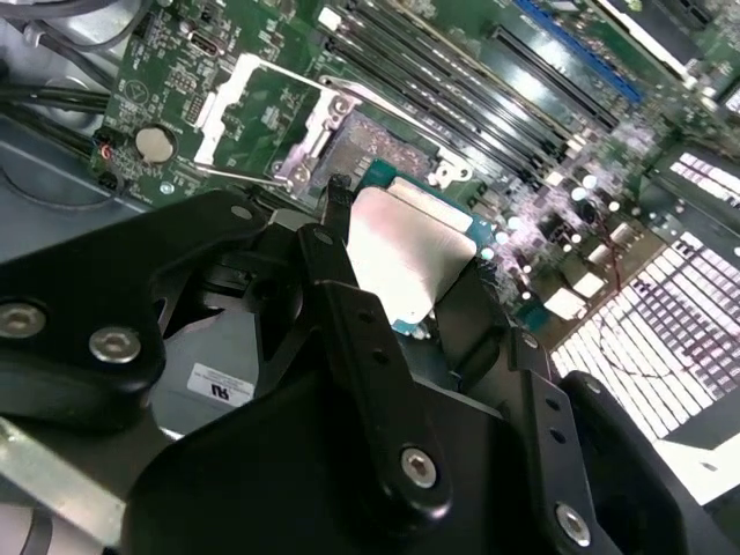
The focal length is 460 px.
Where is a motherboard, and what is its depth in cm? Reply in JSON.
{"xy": [525, 115], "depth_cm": 25.6}
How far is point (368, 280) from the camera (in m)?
0.15
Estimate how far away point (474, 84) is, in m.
0.25
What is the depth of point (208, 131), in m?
0.21
